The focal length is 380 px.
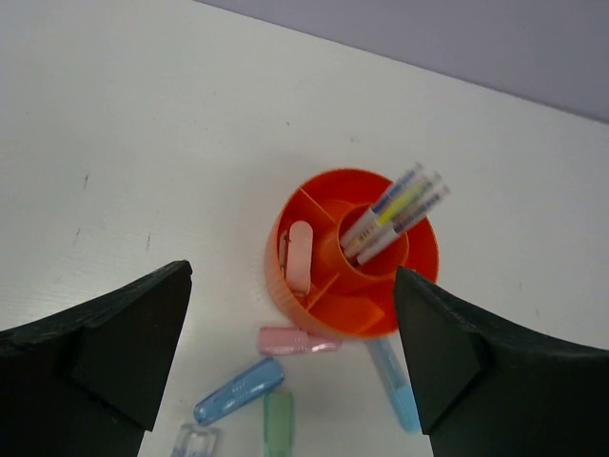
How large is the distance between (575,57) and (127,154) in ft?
1.90

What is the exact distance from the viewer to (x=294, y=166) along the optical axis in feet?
1.41

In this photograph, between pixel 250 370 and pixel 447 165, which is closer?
pixel 250 370

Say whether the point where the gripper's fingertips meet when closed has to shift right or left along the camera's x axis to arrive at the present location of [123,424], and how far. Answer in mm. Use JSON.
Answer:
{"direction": "left", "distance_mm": 41}

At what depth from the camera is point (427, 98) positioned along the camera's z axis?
0.52m

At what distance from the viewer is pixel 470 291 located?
0.44m

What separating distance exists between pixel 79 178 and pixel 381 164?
1.092ft

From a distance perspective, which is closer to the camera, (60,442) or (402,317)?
(60,442)

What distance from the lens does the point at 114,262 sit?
35.1 centimetres

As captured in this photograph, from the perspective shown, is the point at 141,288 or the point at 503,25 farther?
the point at 503,25

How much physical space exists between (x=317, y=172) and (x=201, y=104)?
0.15 m

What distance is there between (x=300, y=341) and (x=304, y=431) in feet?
0.27

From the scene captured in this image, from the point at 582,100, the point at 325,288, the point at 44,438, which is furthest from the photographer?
the point at 582,100

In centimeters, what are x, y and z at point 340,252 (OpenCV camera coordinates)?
(2.7, 1.6, 28.2)

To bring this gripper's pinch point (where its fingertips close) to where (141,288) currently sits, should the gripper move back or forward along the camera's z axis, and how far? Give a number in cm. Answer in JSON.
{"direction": "back", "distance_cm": 3.8}

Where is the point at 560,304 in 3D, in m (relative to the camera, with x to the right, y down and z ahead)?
(0.325, 0.091, 0.468)

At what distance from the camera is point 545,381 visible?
5.5 cm

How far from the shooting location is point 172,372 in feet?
1.10

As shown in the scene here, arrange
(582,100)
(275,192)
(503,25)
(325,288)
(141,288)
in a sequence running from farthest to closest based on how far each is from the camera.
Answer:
(582,100) > (503,25) > (275,192) > (325,288) > (141,288)

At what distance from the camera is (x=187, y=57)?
1.438 feet

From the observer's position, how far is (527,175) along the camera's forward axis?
52.2 cm

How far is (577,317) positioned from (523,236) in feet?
0.39

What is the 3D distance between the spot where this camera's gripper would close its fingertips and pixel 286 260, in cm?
16.7

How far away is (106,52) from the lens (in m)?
0.41

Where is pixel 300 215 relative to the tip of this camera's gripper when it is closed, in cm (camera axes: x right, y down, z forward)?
(0.2, -3.1, 18.2)

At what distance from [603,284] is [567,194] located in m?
0.13

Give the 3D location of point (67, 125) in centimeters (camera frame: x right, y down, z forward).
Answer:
(-24.3, -10.9, 37.8)
